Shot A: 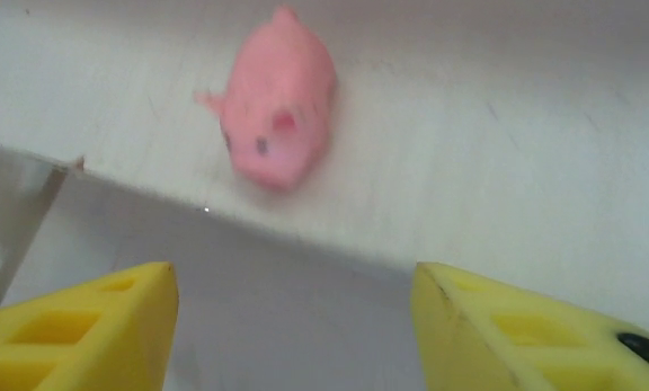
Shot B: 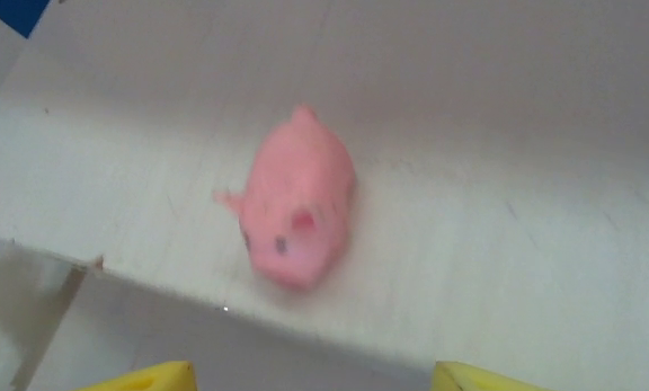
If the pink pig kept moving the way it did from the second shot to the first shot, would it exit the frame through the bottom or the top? the top
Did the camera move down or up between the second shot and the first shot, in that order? down
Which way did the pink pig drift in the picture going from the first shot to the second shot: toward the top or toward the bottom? toward the bottom
